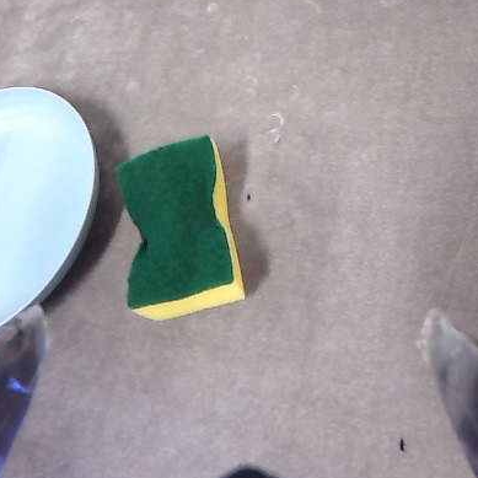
Q: Does the round light-blue plastic plate at (6, 172) appear on the right-hand side relative to the gripper? Write 1 for yes and 0 for no.
A: 0
Q: Does the sponge at (184, 273) appear on the right-hand side relative to the gripper? Write 1 for yes and 0 for no.
A: 0
Q: How far ahead, along the approach direction, is the sponge at (184, 273) from the gripper fingers? Use metres.
A: 0.165 meters more.
Q: What is the depth gap between the gripper fingertips and the round light-blue plastic plate at (6, 172), along the approach direction only? Use metres.
A: 0.300 meters along the approach axis.
